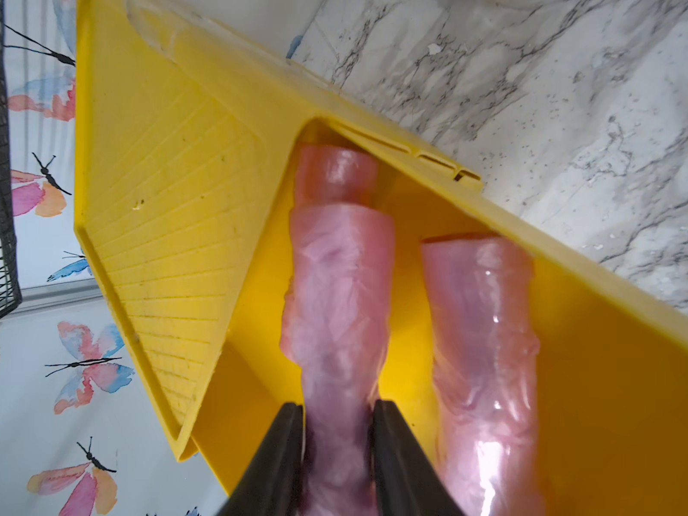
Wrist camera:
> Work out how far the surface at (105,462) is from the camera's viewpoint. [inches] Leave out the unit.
18.1
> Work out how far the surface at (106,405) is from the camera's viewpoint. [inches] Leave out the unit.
19.3
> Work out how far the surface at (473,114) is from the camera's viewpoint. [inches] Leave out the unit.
10.1
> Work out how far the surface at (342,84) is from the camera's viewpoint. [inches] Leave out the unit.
12.9
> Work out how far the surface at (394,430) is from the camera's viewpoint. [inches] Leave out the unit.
3.0
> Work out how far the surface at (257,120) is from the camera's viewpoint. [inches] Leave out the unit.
3.3
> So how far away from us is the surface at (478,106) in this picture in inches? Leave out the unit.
9.9
